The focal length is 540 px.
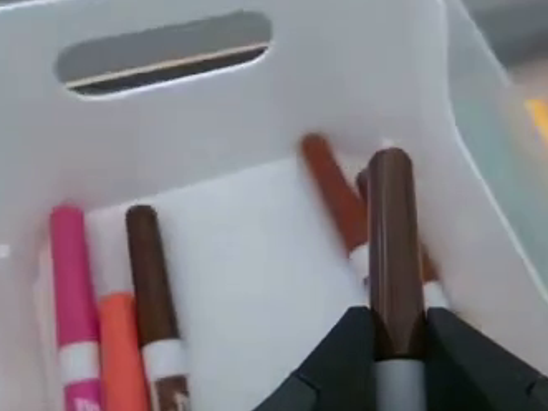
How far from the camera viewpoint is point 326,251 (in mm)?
186

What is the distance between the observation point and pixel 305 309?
0.175 m

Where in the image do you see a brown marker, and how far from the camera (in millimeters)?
(391, 222), 106 millimeters

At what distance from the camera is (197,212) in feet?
0.643

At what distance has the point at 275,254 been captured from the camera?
18.5cm

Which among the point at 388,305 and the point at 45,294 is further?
the point at 45,294

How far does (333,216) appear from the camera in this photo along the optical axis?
188 millimetres

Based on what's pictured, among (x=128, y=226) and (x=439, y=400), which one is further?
(x=128, y=226)

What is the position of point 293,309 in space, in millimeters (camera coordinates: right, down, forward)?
(7, 34, 175)

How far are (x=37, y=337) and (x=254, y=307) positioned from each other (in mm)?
70

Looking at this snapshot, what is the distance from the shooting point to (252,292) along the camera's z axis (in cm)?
17.9

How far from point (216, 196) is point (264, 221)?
0.068 feet

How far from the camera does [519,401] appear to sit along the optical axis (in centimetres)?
6.2

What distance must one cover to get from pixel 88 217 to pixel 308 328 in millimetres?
87

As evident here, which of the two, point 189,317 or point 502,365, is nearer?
point 502,365

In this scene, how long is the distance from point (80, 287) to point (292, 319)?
68 mm

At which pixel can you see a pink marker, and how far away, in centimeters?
(68,297), 17.8 centimeters

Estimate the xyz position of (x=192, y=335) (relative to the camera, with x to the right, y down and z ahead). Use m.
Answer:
(-0.025, 0.042, 0.174)

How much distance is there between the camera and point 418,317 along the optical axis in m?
0.094
